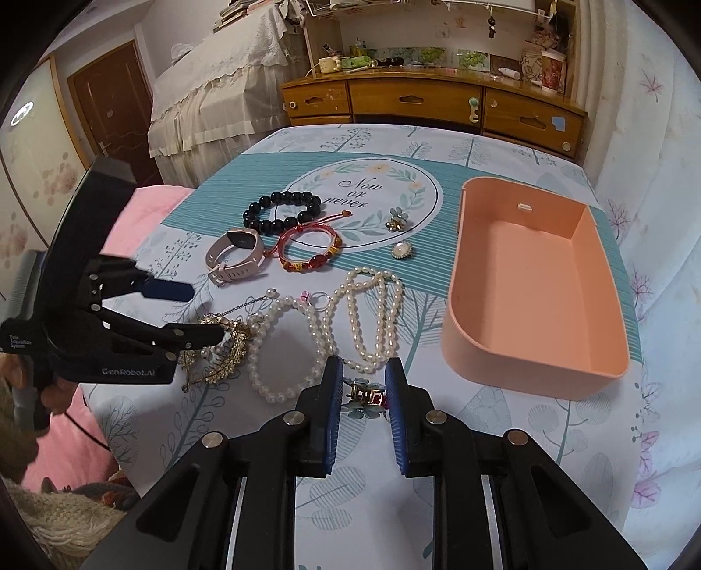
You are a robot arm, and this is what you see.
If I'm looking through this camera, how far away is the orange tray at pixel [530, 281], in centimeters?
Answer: 19.6
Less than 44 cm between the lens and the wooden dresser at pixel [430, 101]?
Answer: nope
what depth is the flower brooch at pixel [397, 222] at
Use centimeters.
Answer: 25.0
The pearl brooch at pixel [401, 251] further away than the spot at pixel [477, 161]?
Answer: nope
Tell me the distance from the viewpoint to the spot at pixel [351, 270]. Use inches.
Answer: 9.0
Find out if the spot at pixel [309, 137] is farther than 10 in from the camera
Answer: yep
